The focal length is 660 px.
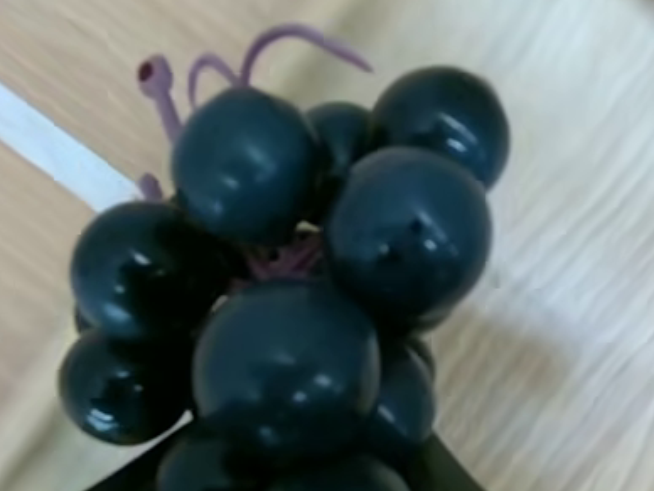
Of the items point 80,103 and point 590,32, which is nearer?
point 590,32

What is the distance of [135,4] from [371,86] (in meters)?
0.067

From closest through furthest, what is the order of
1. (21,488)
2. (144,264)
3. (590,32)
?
(144,264) < (590,32) < (21,488)

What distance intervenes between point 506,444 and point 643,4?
11.3 centimetres

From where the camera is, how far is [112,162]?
0.179 metres

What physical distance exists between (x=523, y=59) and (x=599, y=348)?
74mm

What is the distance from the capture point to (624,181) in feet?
0.507

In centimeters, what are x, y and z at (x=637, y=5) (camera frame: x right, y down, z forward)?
(7.5, -5.8, 15.2)

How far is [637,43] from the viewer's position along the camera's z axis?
153 mm

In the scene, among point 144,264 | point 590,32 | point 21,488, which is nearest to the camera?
point 144,264

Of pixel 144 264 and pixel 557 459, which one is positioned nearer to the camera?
pixel 144 264

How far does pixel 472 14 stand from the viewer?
0.157 meters

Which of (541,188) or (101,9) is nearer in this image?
(541,188)

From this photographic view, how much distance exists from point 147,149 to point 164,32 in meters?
0.031

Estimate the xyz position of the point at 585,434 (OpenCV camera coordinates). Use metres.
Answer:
(0.065, 0.048, 0.158)

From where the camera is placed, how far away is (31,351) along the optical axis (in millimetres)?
184

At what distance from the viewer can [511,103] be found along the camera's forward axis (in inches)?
6.19

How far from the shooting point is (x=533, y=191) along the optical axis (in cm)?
15.8

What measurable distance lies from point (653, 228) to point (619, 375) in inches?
1.47

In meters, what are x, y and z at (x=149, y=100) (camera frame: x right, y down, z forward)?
(-0.046, -0.038, 0.177)

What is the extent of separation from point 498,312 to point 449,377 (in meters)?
0.020

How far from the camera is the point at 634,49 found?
0.502ft

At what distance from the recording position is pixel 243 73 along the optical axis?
0.552 feet
